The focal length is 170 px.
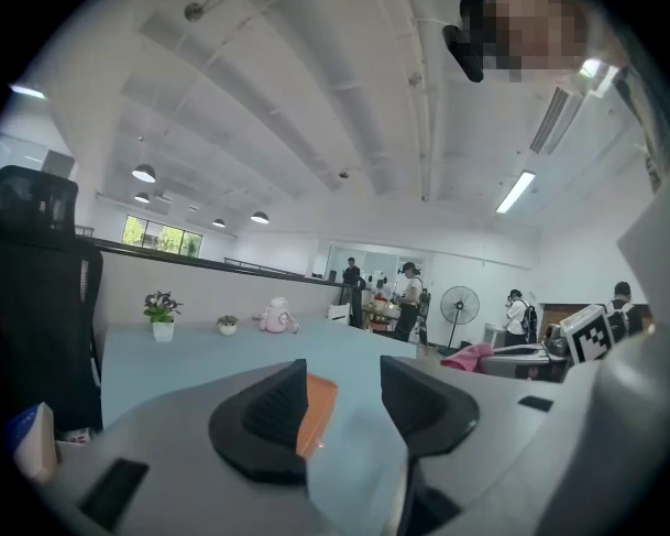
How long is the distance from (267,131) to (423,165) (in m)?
3.006

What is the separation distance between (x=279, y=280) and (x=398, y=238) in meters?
3.415

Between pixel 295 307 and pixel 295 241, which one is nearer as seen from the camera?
pixel 295 307

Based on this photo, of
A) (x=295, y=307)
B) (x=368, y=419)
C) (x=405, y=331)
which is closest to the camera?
(x=368, y=419)

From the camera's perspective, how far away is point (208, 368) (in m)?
0.338

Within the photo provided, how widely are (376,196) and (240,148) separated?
138.15 inches

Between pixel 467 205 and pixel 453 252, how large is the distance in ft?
4.103

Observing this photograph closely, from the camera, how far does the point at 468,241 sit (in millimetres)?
3048

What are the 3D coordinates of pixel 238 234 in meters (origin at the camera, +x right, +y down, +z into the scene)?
(-3.388, -1.170, 5.348)

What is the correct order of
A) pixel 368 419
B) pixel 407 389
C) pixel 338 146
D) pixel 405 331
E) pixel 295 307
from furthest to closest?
pixel 338 146 → pixel 405 331 → pixel 295 307 → pixel 368 419 → pixel 407 389

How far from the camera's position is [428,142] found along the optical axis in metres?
1.952

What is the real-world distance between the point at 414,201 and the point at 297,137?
3018 mm

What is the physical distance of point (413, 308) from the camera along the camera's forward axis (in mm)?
2159

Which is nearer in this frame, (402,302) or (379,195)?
(402,302)

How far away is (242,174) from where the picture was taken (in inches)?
150.45

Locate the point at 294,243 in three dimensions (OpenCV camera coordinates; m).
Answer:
(-1.248, -0.745, 5.006)

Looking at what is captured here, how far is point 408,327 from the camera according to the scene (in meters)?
2.154

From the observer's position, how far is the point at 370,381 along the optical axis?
467 millimetres

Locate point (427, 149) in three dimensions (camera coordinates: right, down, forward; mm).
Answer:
(1434, -1897, 2096)

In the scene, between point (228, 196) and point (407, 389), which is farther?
point (228, 196)

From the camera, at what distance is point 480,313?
2724 mm

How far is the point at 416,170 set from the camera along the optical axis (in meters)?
2.871

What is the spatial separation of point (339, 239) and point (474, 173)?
338.8 centimetres
